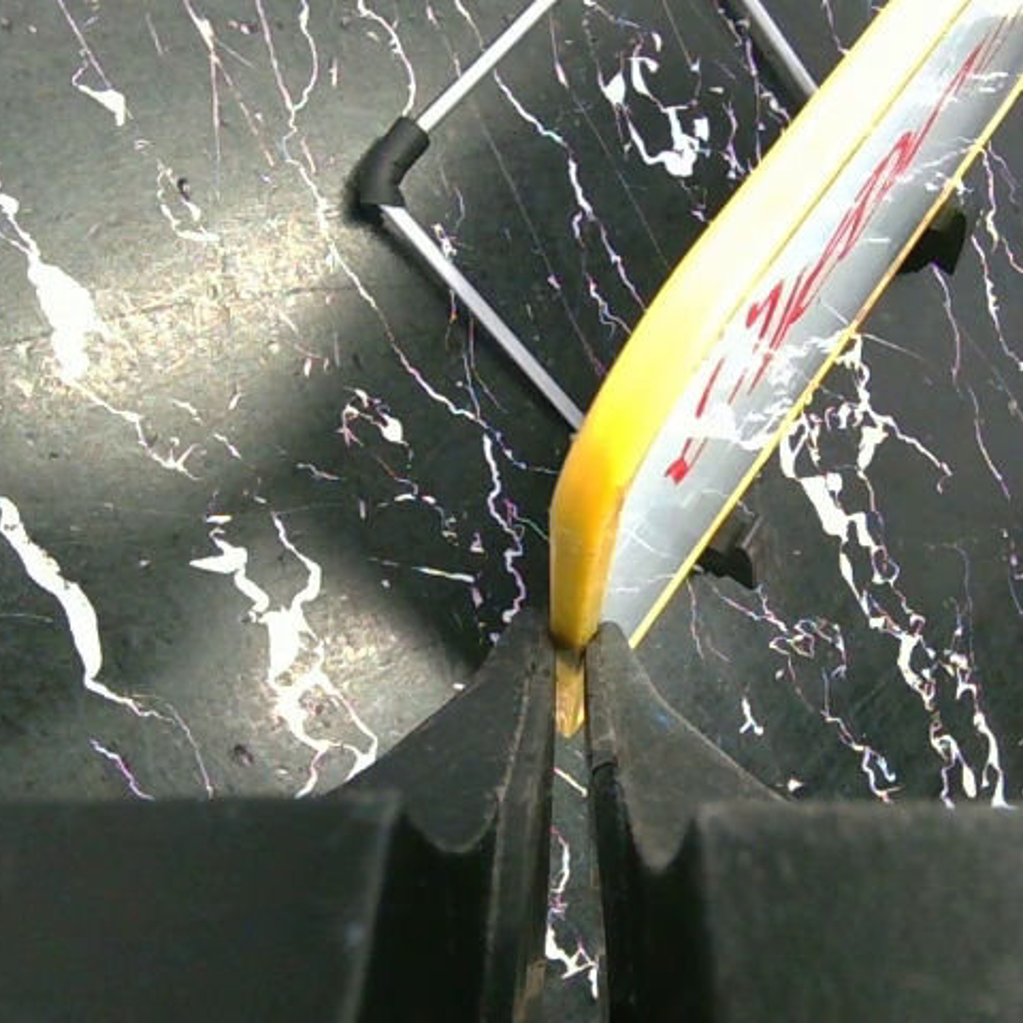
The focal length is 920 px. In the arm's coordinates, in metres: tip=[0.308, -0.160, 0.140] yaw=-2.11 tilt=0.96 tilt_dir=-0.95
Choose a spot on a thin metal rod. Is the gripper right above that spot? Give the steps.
Thin metal rod: pixel (401, 222)
Going straight down, the gripper lands at: (350, 572)
Offset right in the picture ≈ 0.013 m
Offset up in the picture ≈ 0.097 m
Picture right, in the arm's axes = (cos(yaw), sin(yaw)) = (cos(-2.11), sin(-2.11)) = (-0.513, -0.858)
Picture up, in the arm's axes = (-sin(yaw), cos(yaw)) = (0.858, -0.513)
Move = offset right · picture right + offset up · picture up = 0.013 · (-0.513, -0.858) + 0.097 · (0.858, -0.513) = (0.077, -0.061) m
Target = tip + move = (0.308, -0.160) + (0.077, -0.061) = (0.385, -0.221) m
Length of the move = √(0.077² + (-0.061)²) = 0.098 m
Lined up (within 0.02 m)? 0.098 ≥ 0.02, so no
